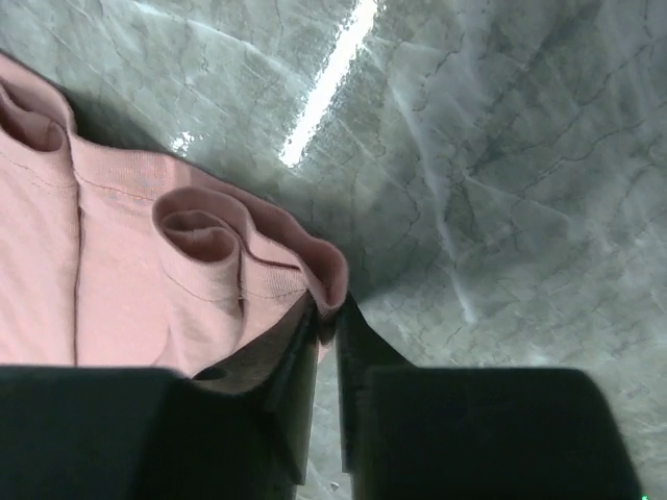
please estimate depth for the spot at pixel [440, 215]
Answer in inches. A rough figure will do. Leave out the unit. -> 4
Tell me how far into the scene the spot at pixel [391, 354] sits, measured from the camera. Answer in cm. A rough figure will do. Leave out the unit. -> 9
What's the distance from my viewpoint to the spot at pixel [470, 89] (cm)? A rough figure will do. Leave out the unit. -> 9
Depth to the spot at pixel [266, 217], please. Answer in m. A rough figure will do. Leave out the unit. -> 0.13
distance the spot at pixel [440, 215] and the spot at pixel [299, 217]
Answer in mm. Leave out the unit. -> 44
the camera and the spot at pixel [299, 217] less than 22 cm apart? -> yes
